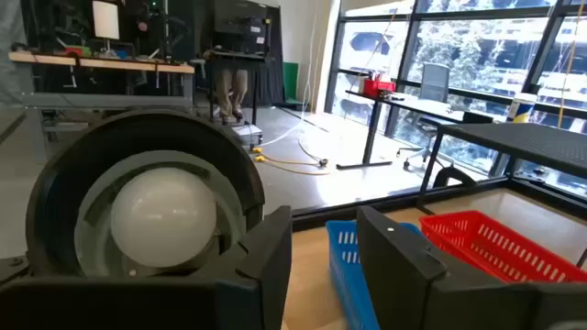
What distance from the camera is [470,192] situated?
62.3 centimetres

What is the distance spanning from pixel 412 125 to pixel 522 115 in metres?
2.218

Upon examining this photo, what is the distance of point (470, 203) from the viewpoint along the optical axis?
0.577m

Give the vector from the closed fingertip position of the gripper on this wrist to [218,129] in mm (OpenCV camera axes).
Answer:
(-56, -42, 65)

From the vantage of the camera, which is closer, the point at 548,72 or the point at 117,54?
the point at 117,54

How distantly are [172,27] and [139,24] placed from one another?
505 mm

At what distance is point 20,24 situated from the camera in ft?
8.937

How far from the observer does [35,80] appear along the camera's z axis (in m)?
2.277

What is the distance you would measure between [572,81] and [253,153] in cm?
294.4

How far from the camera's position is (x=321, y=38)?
16.111ft

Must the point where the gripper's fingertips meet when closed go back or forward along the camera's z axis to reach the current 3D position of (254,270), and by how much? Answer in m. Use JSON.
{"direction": "back", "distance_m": 0.049}

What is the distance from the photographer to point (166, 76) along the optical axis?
8.928ft

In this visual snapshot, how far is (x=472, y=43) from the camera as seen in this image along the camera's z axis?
127.55 inches

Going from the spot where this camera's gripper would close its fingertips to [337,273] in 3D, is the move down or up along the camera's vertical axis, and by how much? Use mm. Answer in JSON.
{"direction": "down", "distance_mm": 87}

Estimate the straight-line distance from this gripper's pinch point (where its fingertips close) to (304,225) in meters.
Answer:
0.320

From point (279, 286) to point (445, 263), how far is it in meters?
0.041

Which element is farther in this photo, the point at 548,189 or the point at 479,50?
the point at 479,50

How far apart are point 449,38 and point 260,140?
2.526 m

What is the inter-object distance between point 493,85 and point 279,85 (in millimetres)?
3281

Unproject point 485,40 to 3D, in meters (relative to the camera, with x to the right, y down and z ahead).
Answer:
(2.016, -1.355, 3.129)

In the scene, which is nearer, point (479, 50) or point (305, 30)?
point (479, 50)

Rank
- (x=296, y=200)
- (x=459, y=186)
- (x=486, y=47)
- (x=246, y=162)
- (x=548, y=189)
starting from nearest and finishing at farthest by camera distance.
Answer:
(x=246, y=162), (x=459, y=186), (x=548, y=189), (x=296, y=200), (x=486, y=47)

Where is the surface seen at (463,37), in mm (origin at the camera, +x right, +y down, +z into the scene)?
(1889, -1479, 3321)

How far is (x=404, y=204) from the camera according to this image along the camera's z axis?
526 mm

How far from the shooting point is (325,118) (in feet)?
16.337

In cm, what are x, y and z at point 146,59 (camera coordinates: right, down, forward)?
(-133.2, -96.7, 261.7)

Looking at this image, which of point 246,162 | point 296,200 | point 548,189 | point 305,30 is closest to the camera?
point 246,162
